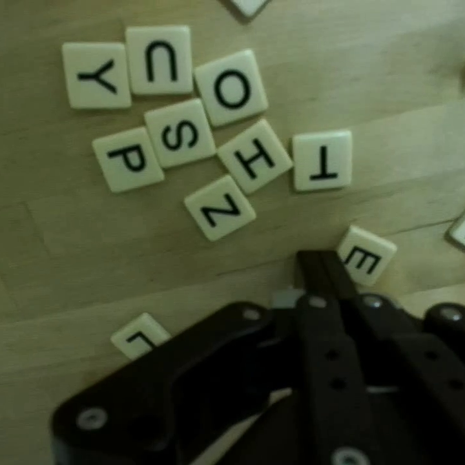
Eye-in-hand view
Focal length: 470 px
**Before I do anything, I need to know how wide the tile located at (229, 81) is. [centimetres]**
1.9

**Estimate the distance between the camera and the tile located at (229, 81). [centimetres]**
14.2

